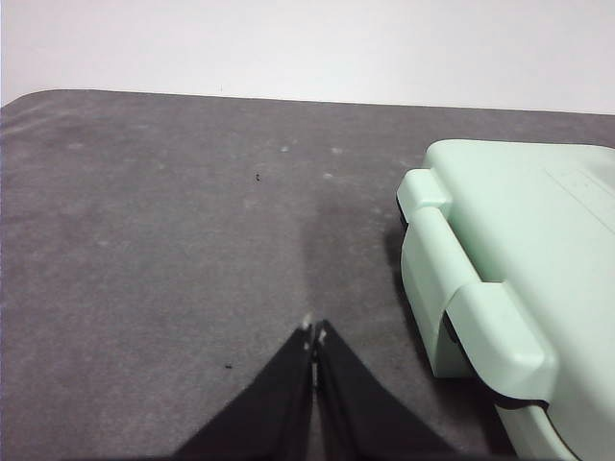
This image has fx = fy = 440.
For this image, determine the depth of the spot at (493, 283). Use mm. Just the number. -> 208
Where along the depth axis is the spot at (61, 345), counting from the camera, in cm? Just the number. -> 25.6
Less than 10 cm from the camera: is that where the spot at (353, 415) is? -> yes
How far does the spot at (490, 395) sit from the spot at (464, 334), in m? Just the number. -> 0.027
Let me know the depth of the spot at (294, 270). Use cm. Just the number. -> 32.9
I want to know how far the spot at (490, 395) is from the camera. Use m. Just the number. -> 0.184
